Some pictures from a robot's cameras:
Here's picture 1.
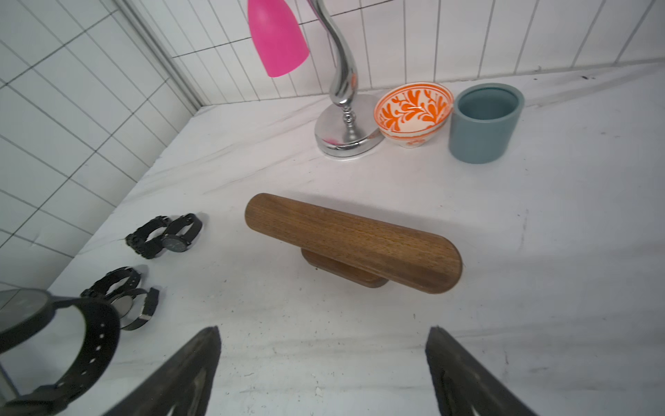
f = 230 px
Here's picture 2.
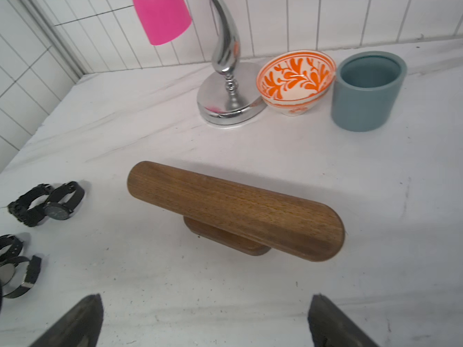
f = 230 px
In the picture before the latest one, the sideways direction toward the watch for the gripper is left.
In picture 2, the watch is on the left.
